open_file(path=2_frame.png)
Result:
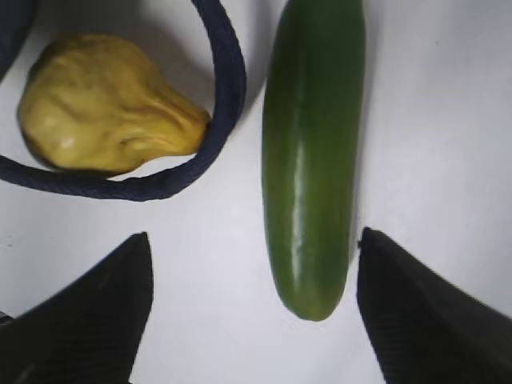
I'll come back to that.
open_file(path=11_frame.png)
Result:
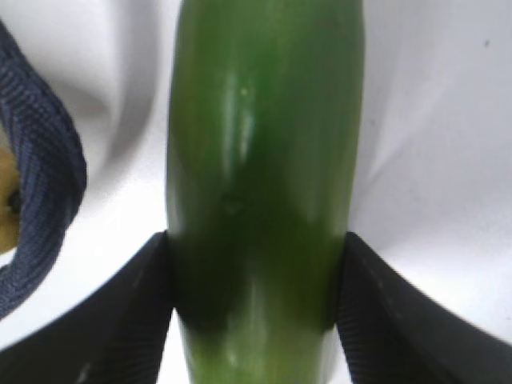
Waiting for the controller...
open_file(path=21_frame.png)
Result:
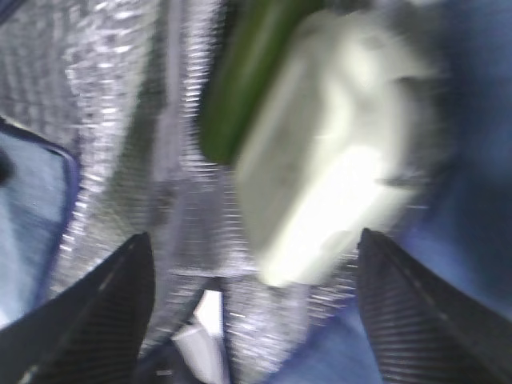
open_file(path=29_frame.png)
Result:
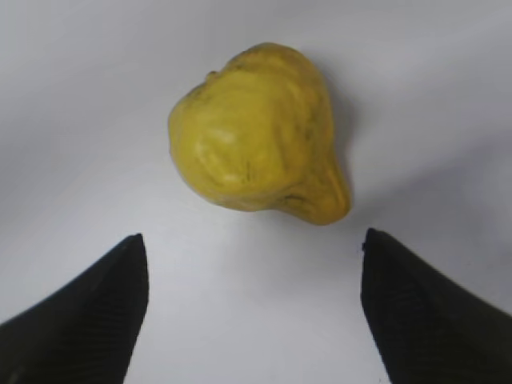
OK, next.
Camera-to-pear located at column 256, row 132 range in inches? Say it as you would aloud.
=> Five inches.
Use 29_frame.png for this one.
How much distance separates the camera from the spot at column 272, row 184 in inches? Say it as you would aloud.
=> Five inches.
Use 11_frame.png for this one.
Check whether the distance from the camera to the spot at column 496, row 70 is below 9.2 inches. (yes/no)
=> Yes.
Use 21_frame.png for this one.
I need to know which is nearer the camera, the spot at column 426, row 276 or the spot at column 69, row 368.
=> The spot at column 69, row 368.
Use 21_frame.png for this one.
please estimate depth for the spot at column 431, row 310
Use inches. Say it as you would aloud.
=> Three inches.
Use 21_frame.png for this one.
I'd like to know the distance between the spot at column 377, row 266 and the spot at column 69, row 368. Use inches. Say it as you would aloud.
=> Three inches.
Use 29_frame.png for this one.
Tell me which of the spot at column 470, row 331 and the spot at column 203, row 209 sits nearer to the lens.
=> The spot at column 470, row 331.
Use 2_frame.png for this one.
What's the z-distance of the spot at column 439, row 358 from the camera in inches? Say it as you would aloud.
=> Three inches.
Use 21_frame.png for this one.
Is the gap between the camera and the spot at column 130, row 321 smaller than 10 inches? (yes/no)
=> Yes.
